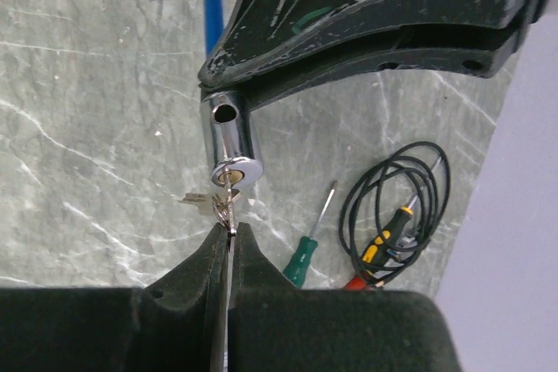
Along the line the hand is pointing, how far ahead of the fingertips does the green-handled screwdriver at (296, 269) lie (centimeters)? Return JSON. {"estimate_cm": 10.7}
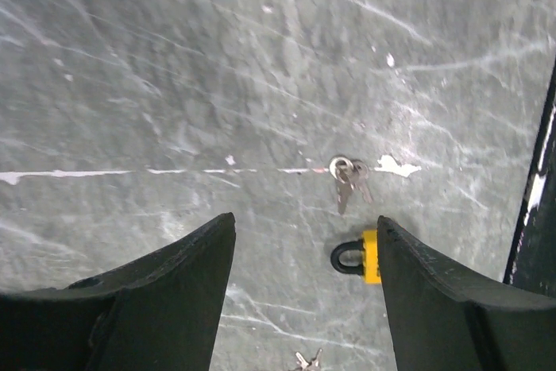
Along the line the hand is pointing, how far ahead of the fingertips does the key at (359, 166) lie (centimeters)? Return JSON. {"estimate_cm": 10.5}
